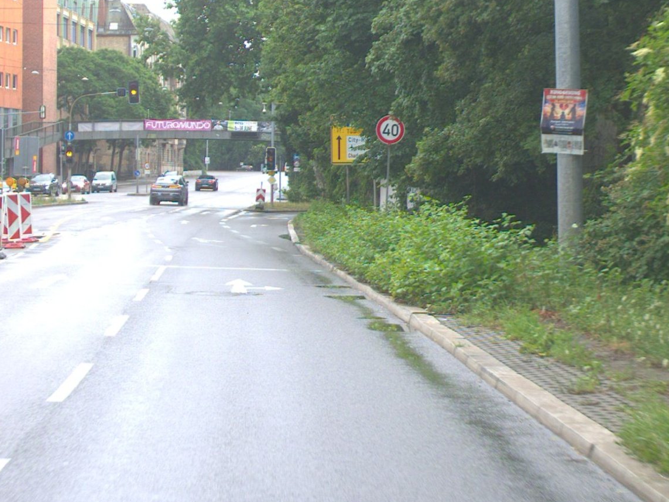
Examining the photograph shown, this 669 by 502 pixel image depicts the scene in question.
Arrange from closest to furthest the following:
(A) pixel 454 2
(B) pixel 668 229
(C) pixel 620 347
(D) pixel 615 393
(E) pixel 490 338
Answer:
(D) pixel 615 393 → (C) pixel 620 347 → (E) pixel 490 338 → (B) pixel 668 229 → (A) pixel 454 2

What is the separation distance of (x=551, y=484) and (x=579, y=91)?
1579 centimetres

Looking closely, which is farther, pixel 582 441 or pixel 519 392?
pixel 519 392

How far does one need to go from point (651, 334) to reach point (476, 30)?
11.7m

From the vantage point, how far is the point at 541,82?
3108 cm

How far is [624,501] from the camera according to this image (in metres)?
9.85

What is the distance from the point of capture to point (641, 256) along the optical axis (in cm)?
2435

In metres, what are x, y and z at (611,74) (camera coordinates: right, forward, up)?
(4.34, 31.42, 2.74)

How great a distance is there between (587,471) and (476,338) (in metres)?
8.22

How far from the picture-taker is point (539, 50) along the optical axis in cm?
3241

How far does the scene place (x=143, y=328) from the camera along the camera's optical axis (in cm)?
2079

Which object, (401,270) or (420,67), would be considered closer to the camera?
(401,270)

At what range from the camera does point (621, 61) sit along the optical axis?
31.1m

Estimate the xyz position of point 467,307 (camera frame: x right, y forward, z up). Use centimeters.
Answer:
(149, 2239, -62)

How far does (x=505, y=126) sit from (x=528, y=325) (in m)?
12.2

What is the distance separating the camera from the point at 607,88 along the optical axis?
99.8 ft

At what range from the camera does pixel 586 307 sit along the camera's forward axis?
818 inches

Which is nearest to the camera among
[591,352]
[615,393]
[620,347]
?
[615,393]

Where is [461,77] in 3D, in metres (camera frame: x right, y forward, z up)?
(2.06, 32.41, 2.80)

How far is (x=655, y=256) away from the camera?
24.1 meters

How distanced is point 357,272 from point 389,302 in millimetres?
9324

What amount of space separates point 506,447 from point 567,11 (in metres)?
21.1

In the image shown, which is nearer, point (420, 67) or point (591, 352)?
point (591, 352)
